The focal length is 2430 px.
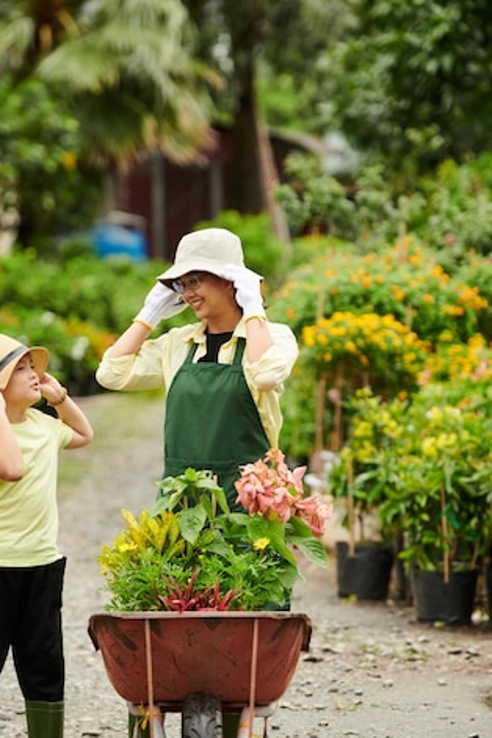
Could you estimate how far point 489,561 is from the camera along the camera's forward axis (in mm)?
11950

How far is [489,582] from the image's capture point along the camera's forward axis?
1196 cm

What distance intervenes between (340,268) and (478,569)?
4479 mm

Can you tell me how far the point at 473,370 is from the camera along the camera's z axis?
14263mm

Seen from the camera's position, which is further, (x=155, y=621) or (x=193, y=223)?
(x=193, y=223)

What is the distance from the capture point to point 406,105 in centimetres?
2243

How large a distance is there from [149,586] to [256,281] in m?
1.04

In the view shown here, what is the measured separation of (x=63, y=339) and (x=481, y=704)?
17.2m

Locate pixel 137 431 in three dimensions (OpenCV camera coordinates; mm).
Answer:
(-1162, 669, 25889)

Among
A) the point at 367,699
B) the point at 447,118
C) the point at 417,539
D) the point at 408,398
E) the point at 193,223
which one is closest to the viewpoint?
the point at 367,699

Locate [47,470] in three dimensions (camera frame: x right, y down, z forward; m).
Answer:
(-0.63, 0.32, 7.70)

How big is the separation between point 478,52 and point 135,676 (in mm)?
15190

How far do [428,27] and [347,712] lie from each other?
12.2 meters

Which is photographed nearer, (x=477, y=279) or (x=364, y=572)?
(x=364, y=572)

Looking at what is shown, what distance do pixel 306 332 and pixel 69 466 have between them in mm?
7953

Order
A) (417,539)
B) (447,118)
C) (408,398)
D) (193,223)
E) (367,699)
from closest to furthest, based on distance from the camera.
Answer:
1. (367,699)
2. (417,539)
3. (408,398)
4. (447,118)
5. (193,223)

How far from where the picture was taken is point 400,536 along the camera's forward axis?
514 inches

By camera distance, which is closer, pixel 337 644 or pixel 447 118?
pixel 337 644

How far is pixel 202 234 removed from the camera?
7348mm

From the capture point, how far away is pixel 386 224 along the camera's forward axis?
20.0 m

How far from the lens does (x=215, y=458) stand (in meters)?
7.30

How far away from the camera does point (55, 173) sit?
3688cm

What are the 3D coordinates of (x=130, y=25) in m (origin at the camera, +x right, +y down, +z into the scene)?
(-1.77, -5.29, 37.40)
